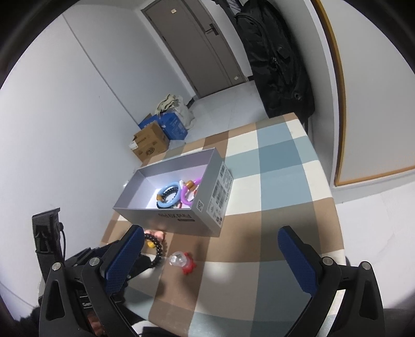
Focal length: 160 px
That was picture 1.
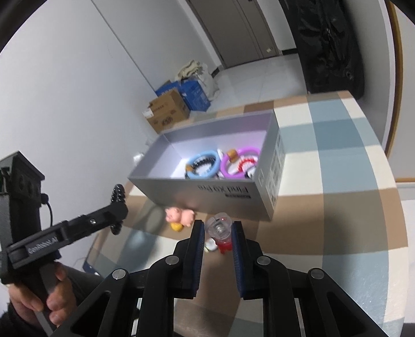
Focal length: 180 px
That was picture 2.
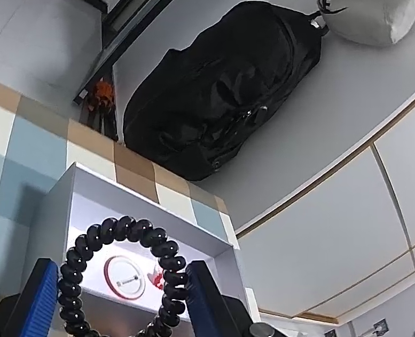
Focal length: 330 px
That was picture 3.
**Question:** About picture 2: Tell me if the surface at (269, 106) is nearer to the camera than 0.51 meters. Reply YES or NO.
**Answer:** YES

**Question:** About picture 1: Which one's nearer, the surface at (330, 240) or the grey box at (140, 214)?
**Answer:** surface at (330, 240)

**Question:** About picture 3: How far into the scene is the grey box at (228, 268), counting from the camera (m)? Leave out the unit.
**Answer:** 0.311

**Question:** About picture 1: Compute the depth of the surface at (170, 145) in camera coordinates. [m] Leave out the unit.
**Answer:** 1.272

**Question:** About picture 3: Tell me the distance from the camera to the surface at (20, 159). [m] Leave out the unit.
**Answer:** 0.255

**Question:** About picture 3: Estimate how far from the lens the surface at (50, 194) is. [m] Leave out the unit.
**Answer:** 0.222

